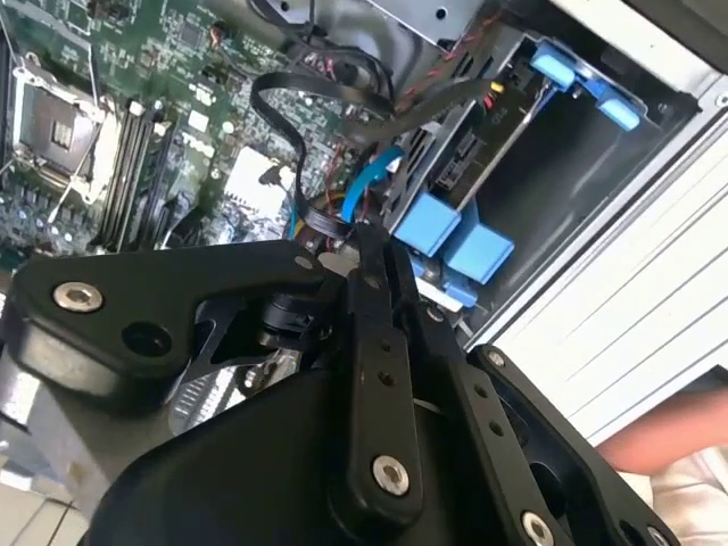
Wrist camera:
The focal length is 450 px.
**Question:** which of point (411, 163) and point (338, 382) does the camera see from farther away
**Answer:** point (411, 163)

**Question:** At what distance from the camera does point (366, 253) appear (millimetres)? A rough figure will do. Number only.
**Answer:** 136

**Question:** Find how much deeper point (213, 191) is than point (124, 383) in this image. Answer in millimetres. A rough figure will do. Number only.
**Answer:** 303

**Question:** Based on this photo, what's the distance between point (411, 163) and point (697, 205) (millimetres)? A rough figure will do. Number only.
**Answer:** 242

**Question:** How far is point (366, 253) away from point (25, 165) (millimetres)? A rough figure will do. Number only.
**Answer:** 385

